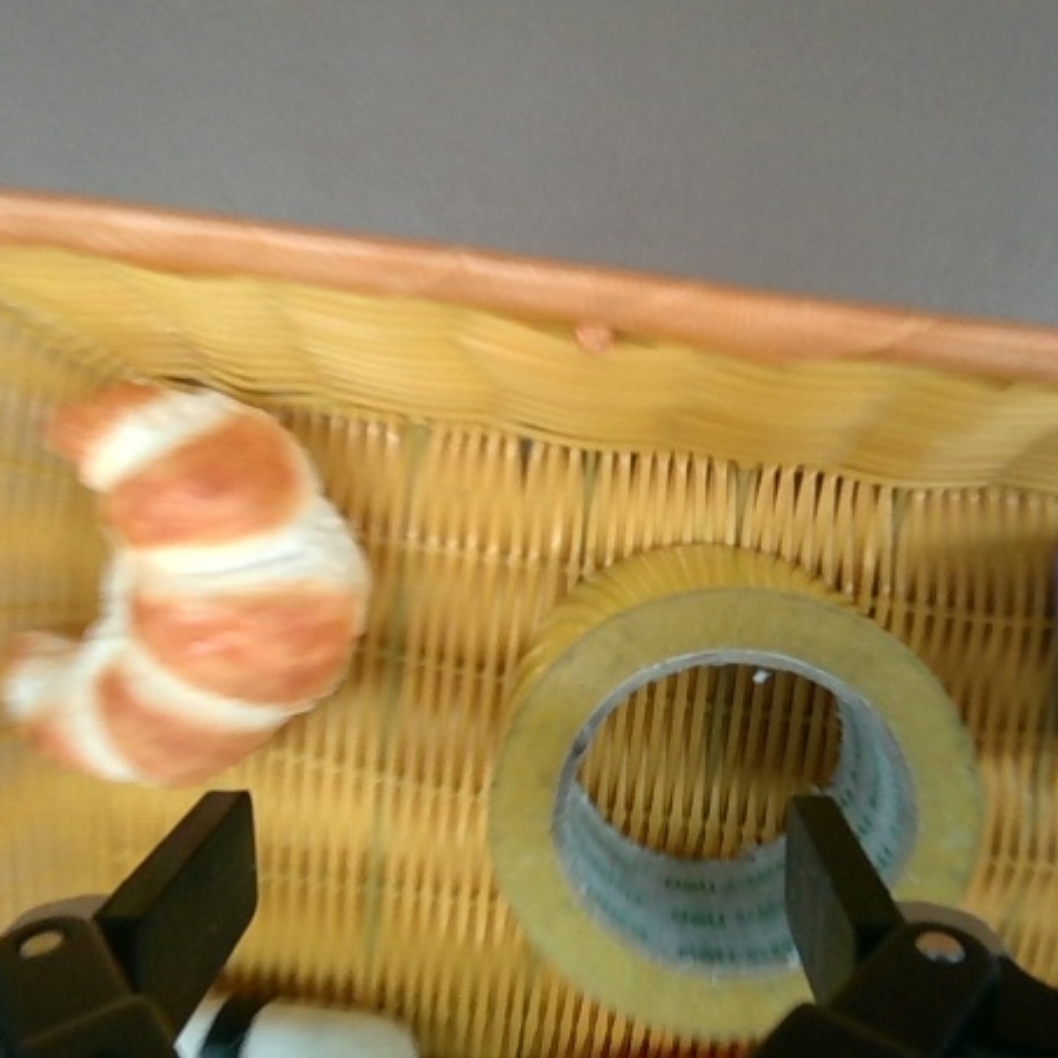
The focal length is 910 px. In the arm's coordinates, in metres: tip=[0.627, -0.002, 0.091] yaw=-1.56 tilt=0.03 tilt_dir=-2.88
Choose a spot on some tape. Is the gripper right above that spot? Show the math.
Tape: at (676, 942)
Where the gripper would land: (530, 760)
Error right in the picture ≈ 0.033 m
Error up in the picture ≈ -0.051 m
Picture right, in the arm's axes = (cos(yaw), sin(yaw)) = (cos(-1.56), sin(-1.56)) = (0.011, -1.000)
Picture up, in the arm's axes = (-sin(yaw), cos(yaw)) = (1.000, 0.011)
Move = error right × picture right + error up × picture up = 0.033 × (0.011, -1.000) + (-0.051) × (1.000, 0.011) = (-0.051, -0.034) m
Target = tip + move = (0.627, -0.002) + (-0.051, -0.034) = (0.576, -0.036) m
Distance to move = √((-0.051)² + (-0.034)²) = 0.061 m
Lined up (within 0.02 m)? 0.061 ≥ 0.02, so no
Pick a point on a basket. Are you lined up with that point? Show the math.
Basket: at (909, 456)
Where the gripper would land: (530, 760)
Error right in the picture ≈ 0.097 m
Error up in the picture ≈ 0.065 m
Picture right, in the arm's axes = (cos(yaw), sin(yaw)) = (cos(-1.56), sin(-1.56)) = (0.011, -1.000)
Picture up, in the arm's axes = (-sin(yaw), cos(yaw)) = (1.000, 0.011)
Move = error right × picture right + error up × picture up = 0.097 × (0.011, -1.000) + 0.065 × (1.000, 0.011) = (0.066, -0.096) m
Target = tip + move = (0.627, -0.002) + (0.066, -0.096) = (0.693, -0.098) m
Distance to move = √(0.066² + (-0.096)²) = 0.116 m
Lined up (within 0.02 m)? 0.116 ≥ 0.02, so no
